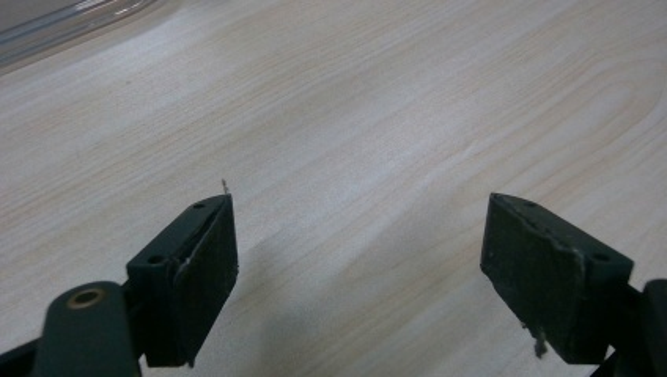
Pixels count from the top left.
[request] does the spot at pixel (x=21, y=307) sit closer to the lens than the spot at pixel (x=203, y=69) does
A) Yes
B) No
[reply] A
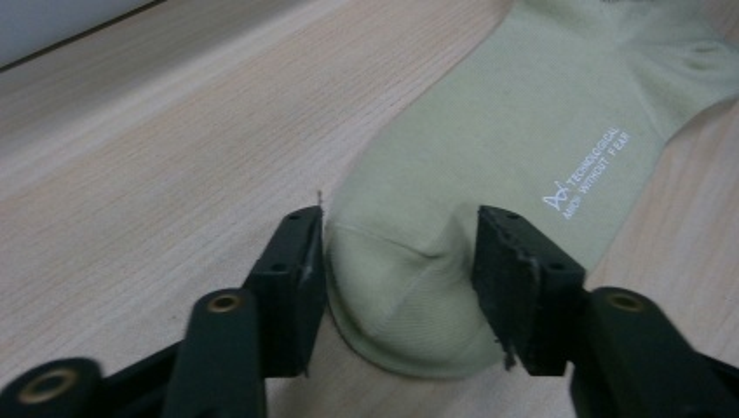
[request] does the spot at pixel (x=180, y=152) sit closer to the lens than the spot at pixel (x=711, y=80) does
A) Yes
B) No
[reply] A
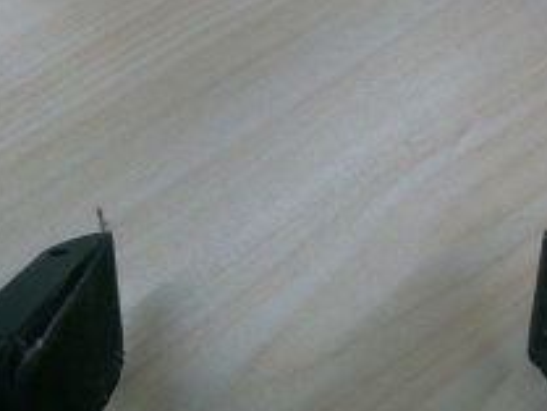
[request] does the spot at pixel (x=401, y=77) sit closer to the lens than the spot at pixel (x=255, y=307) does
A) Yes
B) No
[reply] B
